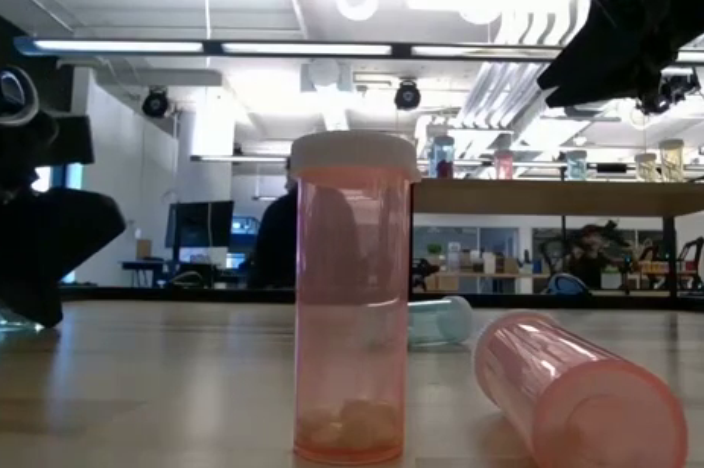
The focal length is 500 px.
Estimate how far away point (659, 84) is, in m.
0.460
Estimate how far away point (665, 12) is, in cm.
34.3
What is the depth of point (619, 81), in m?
0.449
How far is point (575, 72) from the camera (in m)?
0.410
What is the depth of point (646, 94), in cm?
47.2
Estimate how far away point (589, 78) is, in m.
0.459
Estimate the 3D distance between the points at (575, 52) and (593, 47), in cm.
1.4
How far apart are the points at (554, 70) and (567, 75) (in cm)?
1.3
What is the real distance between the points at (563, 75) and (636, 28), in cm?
6.3
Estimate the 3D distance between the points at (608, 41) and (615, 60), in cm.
1.8
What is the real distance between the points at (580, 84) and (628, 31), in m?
0.089
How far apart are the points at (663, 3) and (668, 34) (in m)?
0.066
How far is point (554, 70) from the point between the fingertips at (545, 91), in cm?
3.1
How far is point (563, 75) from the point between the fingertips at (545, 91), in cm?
3.5
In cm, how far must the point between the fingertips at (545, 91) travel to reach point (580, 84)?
3.8
